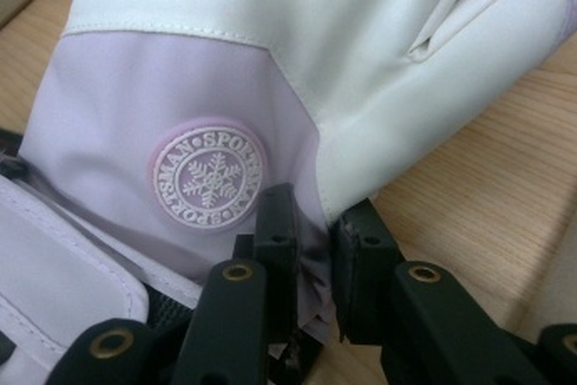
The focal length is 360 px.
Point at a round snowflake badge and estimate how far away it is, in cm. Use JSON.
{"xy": [208, 168], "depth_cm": 8.3}
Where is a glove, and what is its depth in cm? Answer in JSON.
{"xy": [211, 99], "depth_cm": 7.9}
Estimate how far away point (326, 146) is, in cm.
8.8
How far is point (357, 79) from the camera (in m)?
0.084
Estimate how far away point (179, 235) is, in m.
0.088
